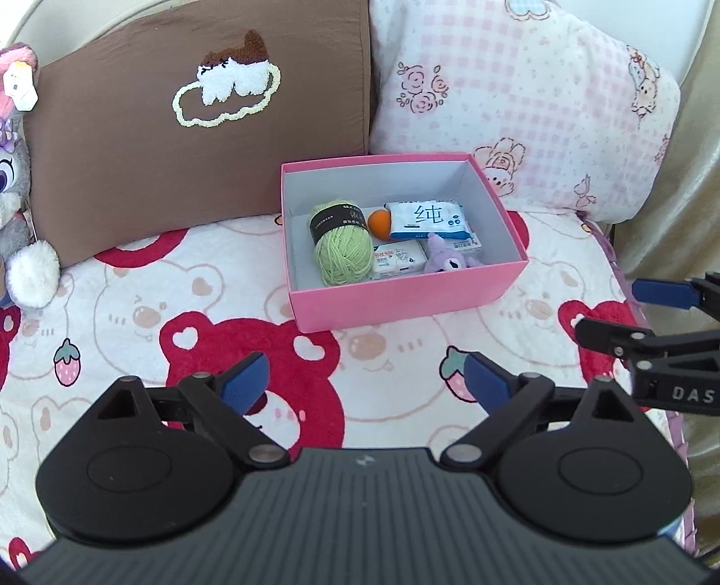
[request] what is distance of pixel (x=451, y=391) to the camera
[reply] The depth is 392 millimetres.
[request] What's the camera-distance offset of pixel (x=598, y=360) beyond pixel (x=276, y=15)?
[reply] Around 91 millimetres, I think.
[request] I need the actual distance from pixel (x=451, y=391) to pixel (x=276, y=15), not the on-screen one.
[reply] About 527 millimetres apart.
[request] What's the distance from my viewpoint to pixel (x=88, y=357)?
[reply] 363 millimetres or so.
[request] Let me know the depth of pixel (x=243, y=148).
[reply] I'd say 412 millimetres.
[request] depth from camera for pixel (x=168, y=369)
[reply] I'd estimate 377 millimetres.
[request] Now find how far pixel (x=581, y=407) is from pixel (x=88, y=357).
[reply] Around 555 millimetres, point to point.
[request] Say the depth of pixel (x=581, y=407).
[reply] 69 millimetres.
